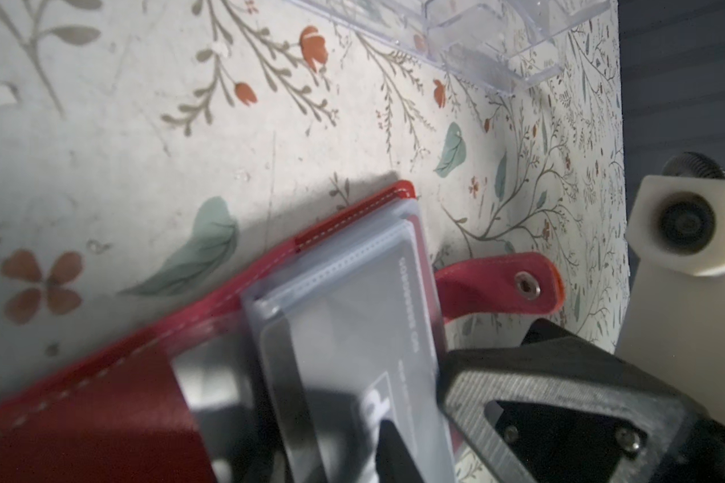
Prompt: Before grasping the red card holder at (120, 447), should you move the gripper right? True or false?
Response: false

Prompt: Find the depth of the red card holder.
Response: 0.067m

